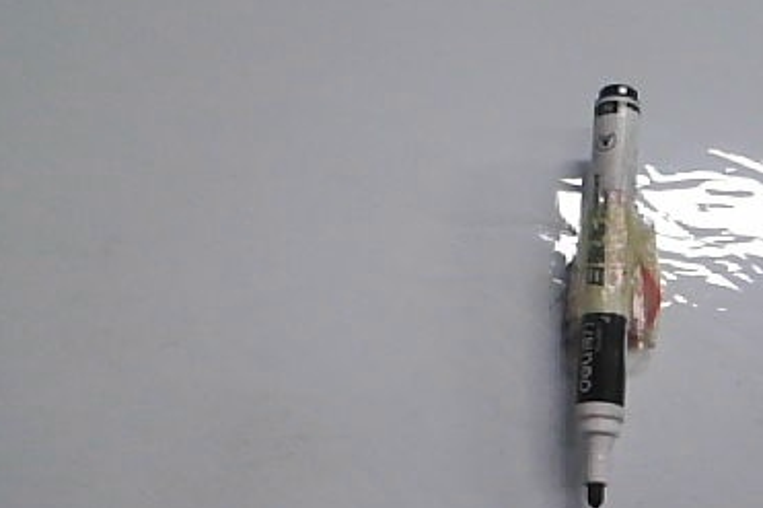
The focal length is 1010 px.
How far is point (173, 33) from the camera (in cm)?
36.4
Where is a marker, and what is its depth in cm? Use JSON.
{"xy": [609, 192], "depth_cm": 31.4}
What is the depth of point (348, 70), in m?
0.36
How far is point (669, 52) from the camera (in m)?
0.37
